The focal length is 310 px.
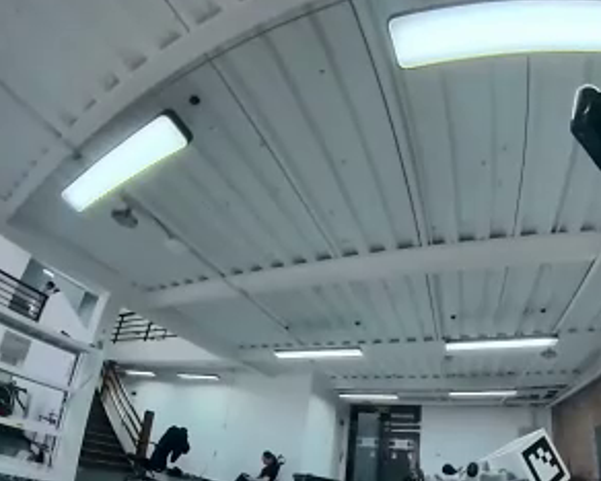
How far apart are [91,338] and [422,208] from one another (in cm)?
354.3

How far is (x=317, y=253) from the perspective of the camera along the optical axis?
9.406 feet

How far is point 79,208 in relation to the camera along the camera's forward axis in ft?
6.806

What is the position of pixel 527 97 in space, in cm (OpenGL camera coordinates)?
(114.7, 82.6, -142.5)

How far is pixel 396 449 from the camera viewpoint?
15.259 feet

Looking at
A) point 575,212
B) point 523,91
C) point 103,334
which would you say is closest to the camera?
point 523,91

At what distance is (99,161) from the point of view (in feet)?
5.669

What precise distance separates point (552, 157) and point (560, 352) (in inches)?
145.69

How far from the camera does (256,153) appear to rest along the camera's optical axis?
6.859 ft

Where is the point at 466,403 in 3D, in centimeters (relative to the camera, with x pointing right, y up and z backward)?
(316.5, -295.3, -480.8)

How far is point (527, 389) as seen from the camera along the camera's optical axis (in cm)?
433.0

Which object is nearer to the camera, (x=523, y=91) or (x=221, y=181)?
(x=523, y=91)

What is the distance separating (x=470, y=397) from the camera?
4716 millimetres

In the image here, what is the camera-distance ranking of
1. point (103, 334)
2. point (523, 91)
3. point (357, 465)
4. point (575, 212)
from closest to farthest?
point (523, 91)
point (575, 212)
point (103, 334)
point (357, 465)

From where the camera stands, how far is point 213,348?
4809mm

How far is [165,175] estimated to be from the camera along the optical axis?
233.3cm

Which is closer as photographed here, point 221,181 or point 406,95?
point 406,95

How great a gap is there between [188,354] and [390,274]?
4564 millimetres

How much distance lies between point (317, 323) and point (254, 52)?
10.941ft

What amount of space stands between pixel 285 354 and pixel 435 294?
208.2 centimetres

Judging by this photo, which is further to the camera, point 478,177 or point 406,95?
point 478,177

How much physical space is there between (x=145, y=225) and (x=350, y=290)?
2.160m

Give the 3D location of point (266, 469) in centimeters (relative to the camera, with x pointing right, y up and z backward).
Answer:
(-65.8, -382.3, -430.1)
